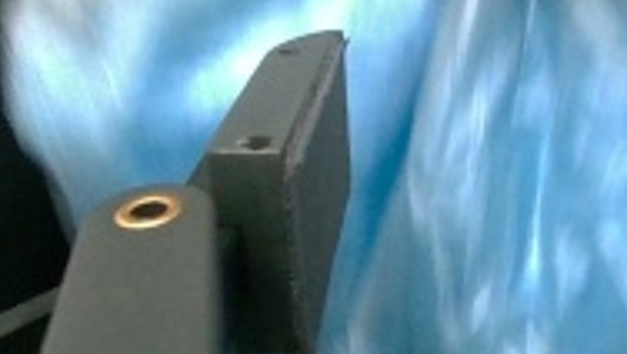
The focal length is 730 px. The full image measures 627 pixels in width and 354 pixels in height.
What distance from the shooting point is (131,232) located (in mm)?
78

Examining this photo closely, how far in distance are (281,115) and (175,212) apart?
0.018 meters

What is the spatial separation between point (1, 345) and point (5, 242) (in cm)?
11.1

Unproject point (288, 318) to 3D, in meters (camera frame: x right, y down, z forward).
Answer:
(-0.002, 0.016, 0.088)

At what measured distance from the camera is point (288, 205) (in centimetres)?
8.3

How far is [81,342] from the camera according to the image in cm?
6.5

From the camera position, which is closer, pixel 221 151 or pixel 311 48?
pixel 221 151

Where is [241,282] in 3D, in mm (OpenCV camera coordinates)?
(-8, 12, 88)

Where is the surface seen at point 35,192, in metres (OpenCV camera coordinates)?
(-0.067, 0.003, 0.197)

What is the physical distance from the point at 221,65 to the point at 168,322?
0.114 meters

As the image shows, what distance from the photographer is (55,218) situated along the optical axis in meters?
0.204

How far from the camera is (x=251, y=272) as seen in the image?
87 mm

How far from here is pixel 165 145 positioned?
0.176m

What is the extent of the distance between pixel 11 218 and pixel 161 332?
0.451ft

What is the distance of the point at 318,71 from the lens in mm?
103

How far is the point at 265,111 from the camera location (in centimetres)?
9.2

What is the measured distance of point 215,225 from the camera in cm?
7.9

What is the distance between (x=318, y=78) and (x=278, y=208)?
25 millimetres
